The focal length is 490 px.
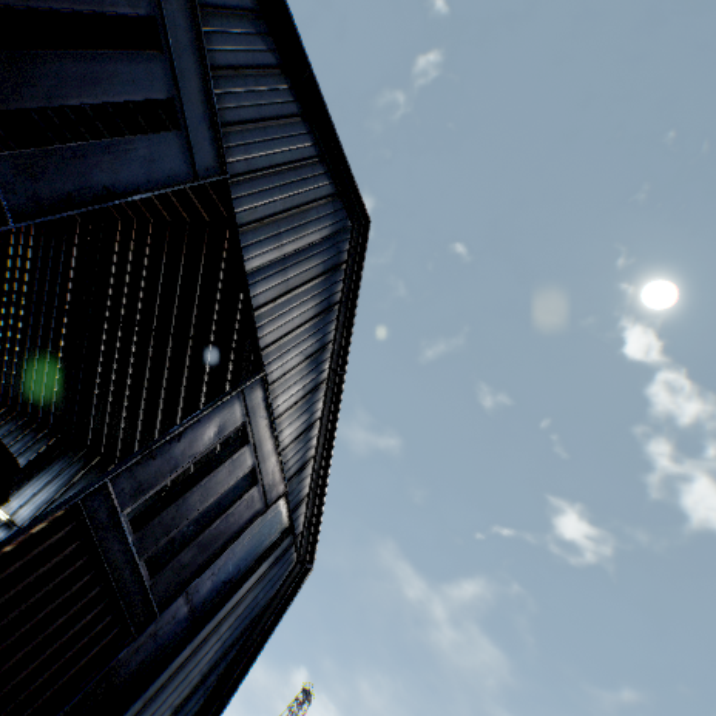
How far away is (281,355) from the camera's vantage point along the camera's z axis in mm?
15549

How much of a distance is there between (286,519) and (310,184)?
11.3 m

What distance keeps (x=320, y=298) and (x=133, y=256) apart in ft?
45.9

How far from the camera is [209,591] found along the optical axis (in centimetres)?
1450

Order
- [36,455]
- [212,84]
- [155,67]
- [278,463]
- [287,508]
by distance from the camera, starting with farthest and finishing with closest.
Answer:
1. [36,455]
2. [287,508]
3. [278,463]
4. [212,84]
5. [155,67]

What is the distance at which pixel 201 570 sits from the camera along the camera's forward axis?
45.4ft

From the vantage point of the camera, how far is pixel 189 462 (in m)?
12.7

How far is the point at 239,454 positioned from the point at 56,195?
27.9 feet

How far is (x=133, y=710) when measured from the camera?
1281 cm

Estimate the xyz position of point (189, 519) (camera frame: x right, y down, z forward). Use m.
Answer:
(-4.62, 4.37, 13.08)

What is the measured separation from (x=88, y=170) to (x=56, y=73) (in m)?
1.71

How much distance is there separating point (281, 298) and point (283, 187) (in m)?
3.29

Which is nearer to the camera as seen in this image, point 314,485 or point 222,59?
point 222,59

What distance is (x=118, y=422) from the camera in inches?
995

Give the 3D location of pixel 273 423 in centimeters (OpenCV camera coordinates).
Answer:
(-273, 209, 1551)

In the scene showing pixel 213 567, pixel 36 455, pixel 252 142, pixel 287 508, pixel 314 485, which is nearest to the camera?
pixel 252 142

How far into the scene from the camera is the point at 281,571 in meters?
17.6

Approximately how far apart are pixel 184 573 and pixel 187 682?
12.7 feet

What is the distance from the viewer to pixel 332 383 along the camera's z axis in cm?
1837

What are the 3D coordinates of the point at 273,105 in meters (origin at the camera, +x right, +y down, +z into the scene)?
(-2.39, -7.01, 13.37)

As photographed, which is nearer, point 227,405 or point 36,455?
point 227,405

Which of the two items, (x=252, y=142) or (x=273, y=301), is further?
(x=273, y=301)

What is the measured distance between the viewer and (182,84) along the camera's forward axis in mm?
10614
